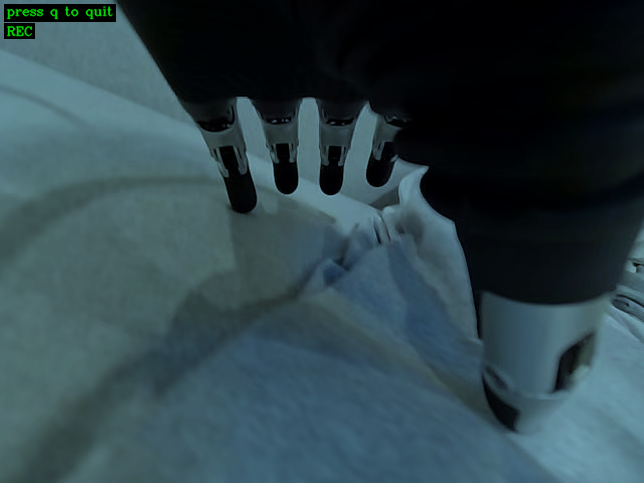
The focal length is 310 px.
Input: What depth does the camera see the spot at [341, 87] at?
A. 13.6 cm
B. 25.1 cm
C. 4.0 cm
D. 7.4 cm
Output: D.
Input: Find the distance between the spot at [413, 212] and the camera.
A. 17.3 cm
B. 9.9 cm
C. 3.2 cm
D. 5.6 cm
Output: A.
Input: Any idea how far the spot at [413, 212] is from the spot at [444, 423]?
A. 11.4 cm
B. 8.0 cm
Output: A.
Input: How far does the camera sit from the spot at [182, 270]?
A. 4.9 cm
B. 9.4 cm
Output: B.
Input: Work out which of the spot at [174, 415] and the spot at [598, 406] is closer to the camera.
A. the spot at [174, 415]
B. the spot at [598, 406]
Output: A.
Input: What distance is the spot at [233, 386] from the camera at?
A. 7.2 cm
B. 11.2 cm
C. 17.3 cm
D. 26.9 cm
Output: A.
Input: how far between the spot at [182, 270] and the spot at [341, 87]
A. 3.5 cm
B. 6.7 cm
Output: B.
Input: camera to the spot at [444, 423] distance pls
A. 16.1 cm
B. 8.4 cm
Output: B.
